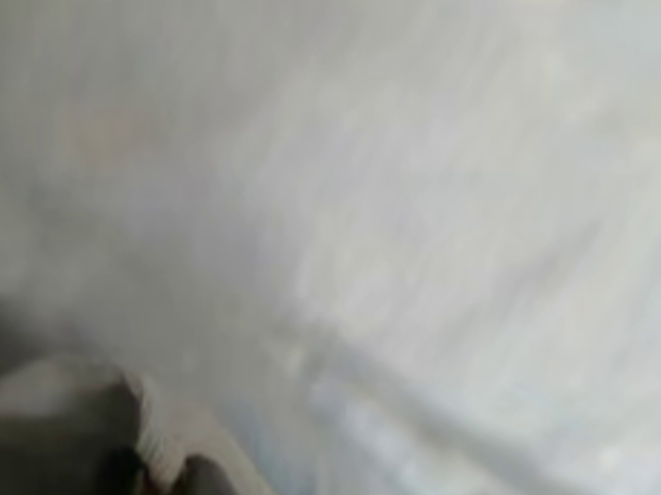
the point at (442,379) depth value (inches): 6.8
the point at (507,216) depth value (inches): 6.8
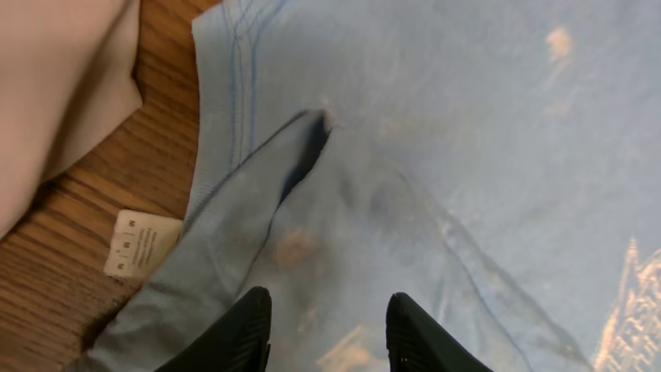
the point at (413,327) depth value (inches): 2.8
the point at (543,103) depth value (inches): 6.2
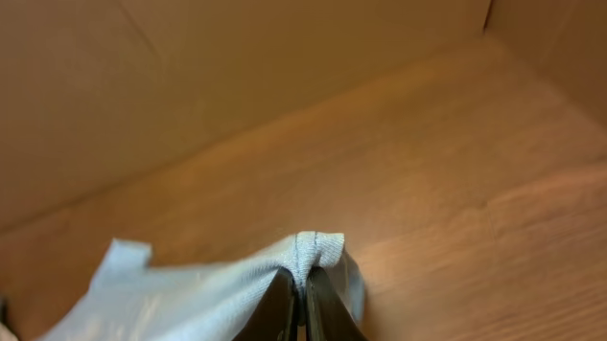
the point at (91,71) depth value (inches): 20.5
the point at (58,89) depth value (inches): 20.8
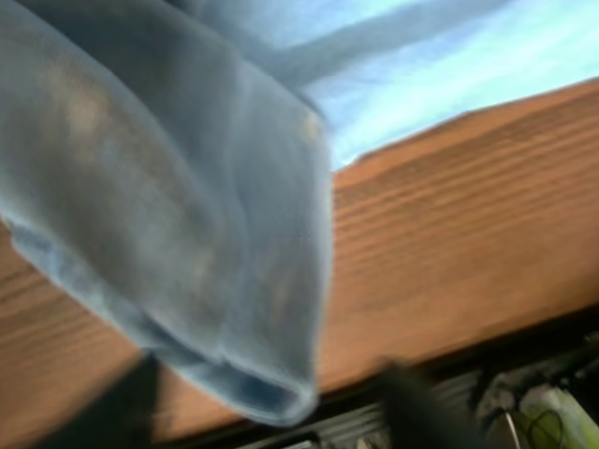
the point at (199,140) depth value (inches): 4.7
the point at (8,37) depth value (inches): 3.6
